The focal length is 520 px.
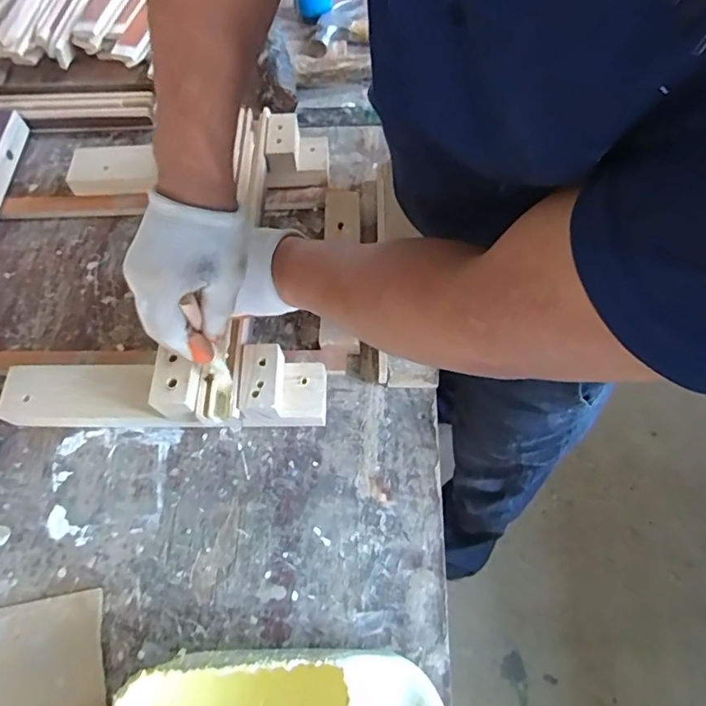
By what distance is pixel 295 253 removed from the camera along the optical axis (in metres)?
0.454

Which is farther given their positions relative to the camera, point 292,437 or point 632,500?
point 632,500

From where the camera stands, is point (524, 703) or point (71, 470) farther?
point (524, 703)

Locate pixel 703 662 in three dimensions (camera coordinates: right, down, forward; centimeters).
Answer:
(70.7, 62.4, 104.4)

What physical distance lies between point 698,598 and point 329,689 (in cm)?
101.6

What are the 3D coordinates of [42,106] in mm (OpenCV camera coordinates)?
(-440, -349, 732)

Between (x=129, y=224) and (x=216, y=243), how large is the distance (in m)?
0.397

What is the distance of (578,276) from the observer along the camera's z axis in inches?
7.54

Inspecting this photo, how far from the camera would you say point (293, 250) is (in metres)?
0.456

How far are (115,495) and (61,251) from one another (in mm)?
338

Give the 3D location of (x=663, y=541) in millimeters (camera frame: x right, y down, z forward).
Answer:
(684, 416, 1142)

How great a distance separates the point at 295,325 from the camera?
23.70 inches

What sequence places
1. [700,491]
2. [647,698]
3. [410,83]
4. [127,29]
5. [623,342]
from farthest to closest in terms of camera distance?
[700,491] > [647,698] > [127,29] > [410,83] > [623,342]

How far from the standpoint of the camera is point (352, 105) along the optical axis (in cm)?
75.8

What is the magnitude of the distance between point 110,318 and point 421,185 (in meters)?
0.428

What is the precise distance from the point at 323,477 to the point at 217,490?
0.110m

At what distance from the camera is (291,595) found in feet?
1.577

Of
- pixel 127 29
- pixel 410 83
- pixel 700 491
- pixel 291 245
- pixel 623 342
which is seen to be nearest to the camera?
pixel 623 342

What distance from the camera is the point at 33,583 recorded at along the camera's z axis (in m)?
0.493

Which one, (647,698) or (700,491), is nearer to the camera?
(647,698)

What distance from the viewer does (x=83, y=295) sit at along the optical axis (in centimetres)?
63.4

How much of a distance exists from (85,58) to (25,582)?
734 mm

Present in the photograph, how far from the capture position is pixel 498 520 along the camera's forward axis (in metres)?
0.888
